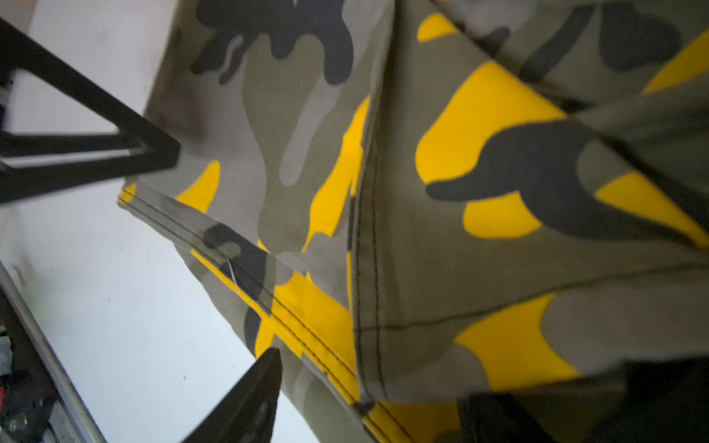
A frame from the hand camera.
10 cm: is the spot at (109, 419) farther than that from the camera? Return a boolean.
True

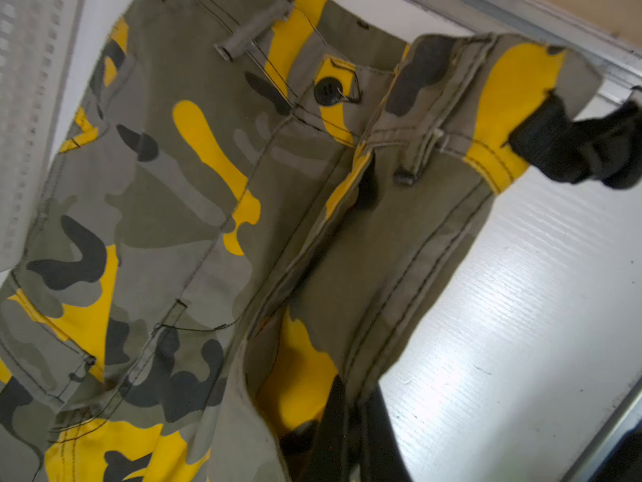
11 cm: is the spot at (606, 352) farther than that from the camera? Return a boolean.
True

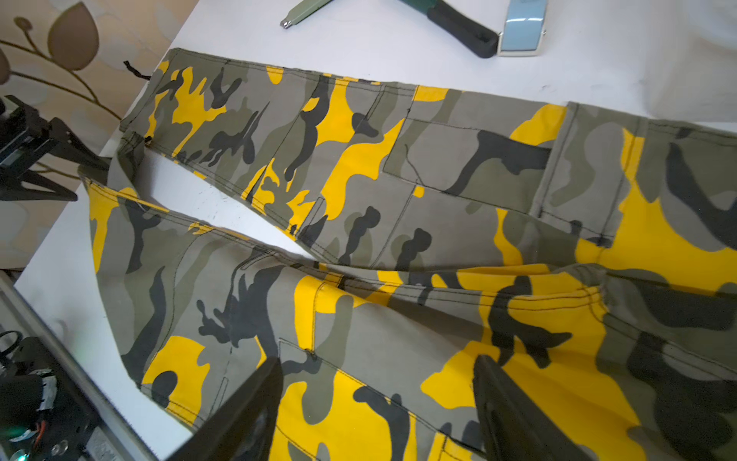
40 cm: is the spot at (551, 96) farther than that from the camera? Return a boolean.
False

